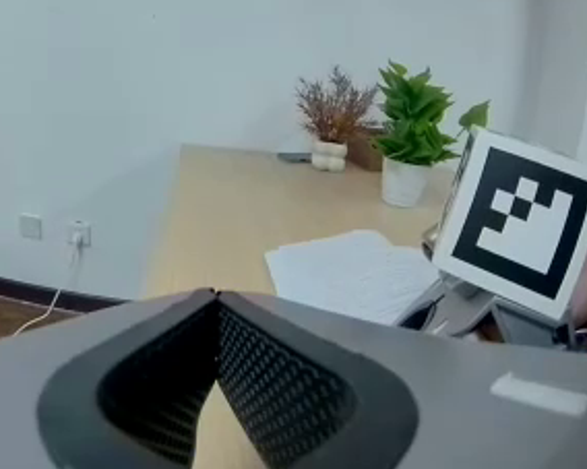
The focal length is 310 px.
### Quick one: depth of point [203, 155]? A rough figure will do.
about 80 cm

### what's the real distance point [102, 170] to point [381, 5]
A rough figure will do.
about 108 cm

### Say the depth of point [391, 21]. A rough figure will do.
about 89 cm

